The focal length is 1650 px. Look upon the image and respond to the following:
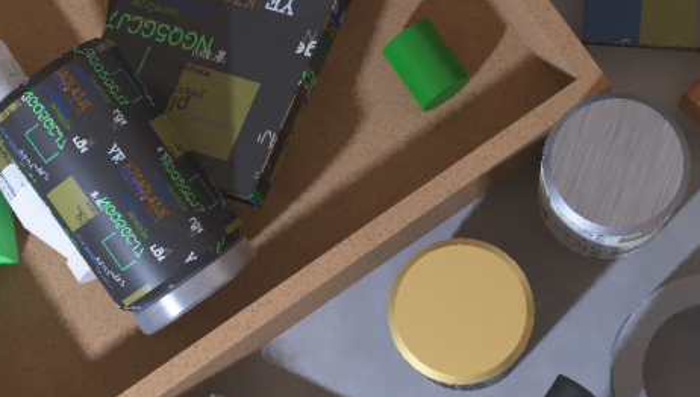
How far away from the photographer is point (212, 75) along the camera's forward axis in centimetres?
90.8

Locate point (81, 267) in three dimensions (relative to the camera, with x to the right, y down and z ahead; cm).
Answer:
(-15.1, 3.9, 92.1)

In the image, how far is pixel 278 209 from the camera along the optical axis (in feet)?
3.129

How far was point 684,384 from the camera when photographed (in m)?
0.921

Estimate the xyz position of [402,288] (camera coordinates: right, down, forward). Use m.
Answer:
(0.026, 0.045, 0.833)

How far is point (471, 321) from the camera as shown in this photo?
82.7 centimetres

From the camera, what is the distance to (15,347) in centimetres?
95.6

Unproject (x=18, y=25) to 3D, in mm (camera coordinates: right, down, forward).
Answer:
(-199, -104, 985)

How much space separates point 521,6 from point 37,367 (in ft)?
1.135

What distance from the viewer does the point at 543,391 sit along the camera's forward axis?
928 mm

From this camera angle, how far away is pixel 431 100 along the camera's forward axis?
926mm

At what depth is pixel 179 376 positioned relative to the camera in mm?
872

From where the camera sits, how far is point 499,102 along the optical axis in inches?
37.45
